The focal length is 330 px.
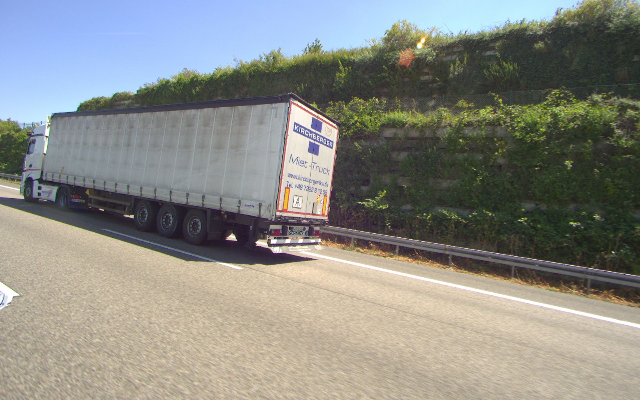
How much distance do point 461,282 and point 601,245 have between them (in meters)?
6.37

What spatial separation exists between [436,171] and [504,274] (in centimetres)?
538

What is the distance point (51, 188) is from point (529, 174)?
20.4m

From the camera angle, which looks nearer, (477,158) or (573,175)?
(573,175)

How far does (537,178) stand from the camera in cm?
1331

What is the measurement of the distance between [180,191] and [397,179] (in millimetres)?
10450

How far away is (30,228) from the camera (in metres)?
8.80

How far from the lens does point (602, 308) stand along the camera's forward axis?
8078mm

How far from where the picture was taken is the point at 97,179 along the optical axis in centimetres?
1228

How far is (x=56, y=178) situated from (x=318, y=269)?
12.9 m

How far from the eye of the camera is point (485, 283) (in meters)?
9.54

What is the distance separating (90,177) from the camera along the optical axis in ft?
41.2

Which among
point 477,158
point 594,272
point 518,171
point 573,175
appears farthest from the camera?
point 477,158

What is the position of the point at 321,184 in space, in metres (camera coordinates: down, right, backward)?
(-0.57, 0.00, -7.91)

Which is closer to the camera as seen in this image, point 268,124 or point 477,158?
point 268,124

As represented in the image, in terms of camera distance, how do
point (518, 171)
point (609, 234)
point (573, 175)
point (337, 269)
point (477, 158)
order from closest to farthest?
point (337, 269), point (609, 234), point (573, 175), point (518, 171), point (477, 158)

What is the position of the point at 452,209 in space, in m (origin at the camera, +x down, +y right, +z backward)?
(0.01, 5.92, -14.87)

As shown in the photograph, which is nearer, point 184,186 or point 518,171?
point 184,186

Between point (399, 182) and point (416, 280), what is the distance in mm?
8669

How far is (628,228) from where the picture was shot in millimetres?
11291

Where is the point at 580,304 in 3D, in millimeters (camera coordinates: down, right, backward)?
(2294, 6431, -8177)

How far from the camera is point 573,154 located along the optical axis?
509 inches

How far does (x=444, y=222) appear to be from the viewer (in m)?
14.1
